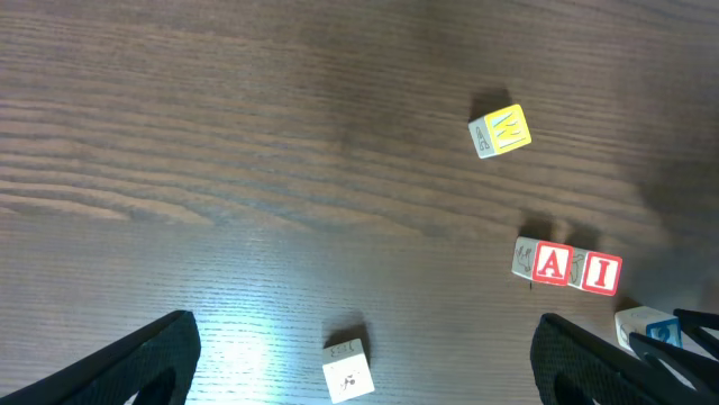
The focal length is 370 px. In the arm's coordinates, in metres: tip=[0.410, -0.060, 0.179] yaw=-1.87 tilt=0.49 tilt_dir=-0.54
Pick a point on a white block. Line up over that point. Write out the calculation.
White block: pixel (645, 321)
Spot straight below the gripper: (329, 250)
Error right in the image ≈ 0.246 m
Error up in the image ≈ -0.053 m
Image right, in the arm's axes = (cos(yaw), sin(yaw)) = (cos(-1.87), sin(-1.87)) = (-0.295, -0.956)
Image up, in the arm's axes = (-sin(yaw), cos(yaw)) = (0.956, -0.295)
Move = error right · image right + error up · image up = 0.246 · (-0.295, -0.956) + (-0.053) · (0.956, -0.295) = (-0.123, -0.220) m
Target = tip + move = (0.410, -0.060) + (-0.123, -0.220) = (0.287, -0.280) m
Length of the move = √((-0.123)² + (-0.220)²) = 0.252 m
Lined up already (within 0.02 m)? 0.252 ≥ 0.02, so no
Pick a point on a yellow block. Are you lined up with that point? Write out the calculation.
Yellow block: pixel (506, 122)
Spot straight below the gripper: (329, 250)
Error right in the image ≈ 0.124 m
Error up in the image ≈ 0.096 m
Image right, in the arm's axes = (cos(yaw), sin(yaw)) = (cos(-1.87), sin(-1.87)) = (-0.295, -0.956)
Image up, in the arm's axes = (-sin(yaw), cos(yaw)) = (0.956, -0.295)
Move = error right · image right + error up · image up = 0.124 · (-0.295, -0.956) + 0.096 · (0.956, -0.295) = (0.055, -0.147) m
Target = tip + move = (0.410, -0.060) + (0.055, -0.147) = (0.465, -0.207) m
Length of the move = √(0.055² + (-0.147)²) = 0.157 m
Lined up (within 0.02 m)? 0.157 ≥ 0.02, so no
